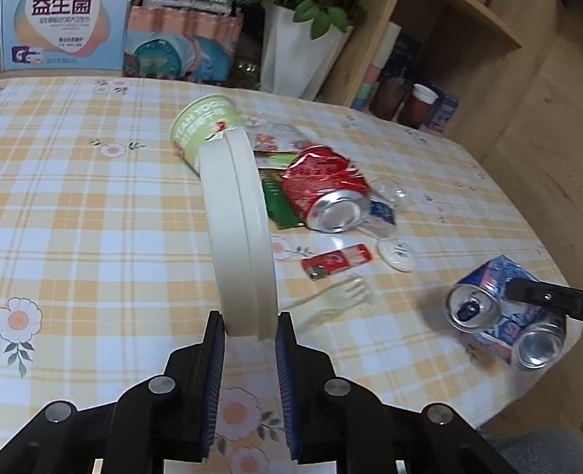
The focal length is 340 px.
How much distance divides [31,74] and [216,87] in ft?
1.234

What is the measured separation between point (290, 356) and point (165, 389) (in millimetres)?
36

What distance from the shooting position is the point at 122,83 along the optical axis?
462 mm

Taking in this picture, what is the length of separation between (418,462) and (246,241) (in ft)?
0.245

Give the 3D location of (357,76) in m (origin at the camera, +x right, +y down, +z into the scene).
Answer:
(0.139, -0.318, 0.624)

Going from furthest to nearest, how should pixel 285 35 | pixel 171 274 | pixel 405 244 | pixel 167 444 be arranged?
pixel 285 35
pixel 405 244
pixel 171 274
pixel 167 444

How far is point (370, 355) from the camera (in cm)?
28.8

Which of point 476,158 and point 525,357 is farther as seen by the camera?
point 476,158

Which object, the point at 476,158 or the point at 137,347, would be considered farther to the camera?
the point at 476,158

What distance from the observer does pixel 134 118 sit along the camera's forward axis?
40.4cm

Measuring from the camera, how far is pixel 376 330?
0.310m

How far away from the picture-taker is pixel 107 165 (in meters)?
0.328

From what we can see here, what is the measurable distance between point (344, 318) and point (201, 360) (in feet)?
0.777

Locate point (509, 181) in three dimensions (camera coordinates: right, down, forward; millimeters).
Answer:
(634, -152, 832)

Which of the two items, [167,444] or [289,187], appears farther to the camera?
[289,187]

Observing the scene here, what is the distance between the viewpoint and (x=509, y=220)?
634mm

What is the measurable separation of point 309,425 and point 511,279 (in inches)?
10.27

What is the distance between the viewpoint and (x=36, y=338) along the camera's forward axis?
0.187 m

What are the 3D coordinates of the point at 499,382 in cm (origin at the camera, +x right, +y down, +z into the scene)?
(24.8, 16.6, 31.9)

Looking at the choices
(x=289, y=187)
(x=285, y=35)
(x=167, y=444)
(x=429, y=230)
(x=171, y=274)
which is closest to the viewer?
(x=167, y=444)

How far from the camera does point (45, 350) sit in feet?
0.607

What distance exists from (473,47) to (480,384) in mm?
888

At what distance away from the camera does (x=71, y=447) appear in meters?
0.049
